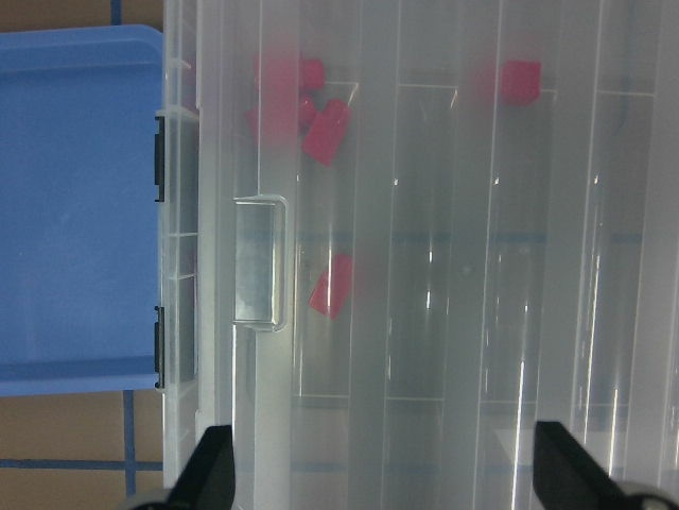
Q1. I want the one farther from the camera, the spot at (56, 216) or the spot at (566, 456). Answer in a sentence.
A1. Comparing how far the spot at (56, 216) and the spot at (566, 456) are from the camera, the farther is the spot at (56, 216).

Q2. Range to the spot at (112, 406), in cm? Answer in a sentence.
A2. The spot at (112, 406) has a depth from the camera of 48.5 cm.

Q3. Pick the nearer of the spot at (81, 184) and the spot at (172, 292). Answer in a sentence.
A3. Checking the spot at (81, 184) against the spot at (172, 292), the one with less depth is the spot at (172, 292).

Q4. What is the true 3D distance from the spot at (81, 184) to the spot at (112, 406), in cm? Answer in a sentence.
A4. Measured in 3D, the distance from the spot at (81, 184) to the spot at (112, 406) is 21.9 cm.

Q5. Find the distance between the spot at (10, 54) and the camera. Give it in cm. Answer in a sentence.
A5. By my estimate, the spot at (10, 54) is 44.6 cm from the camera.

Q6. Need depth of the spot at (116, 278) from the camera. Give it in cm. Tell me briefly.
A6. The spot at (116, 278) sits 47.4 cm from the camera.

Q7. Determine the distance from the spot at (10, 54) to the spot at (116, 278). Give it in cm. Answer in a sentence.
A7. Between the spot at (10, 54) and the spot at (116, 278), the distance is 22.5 cm.

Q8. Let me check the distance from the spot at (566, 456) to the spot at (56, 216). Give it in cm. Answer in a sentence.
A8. Between the spot at (566, 456) and the spot at (56, 216), the distance is 48.6 cm.

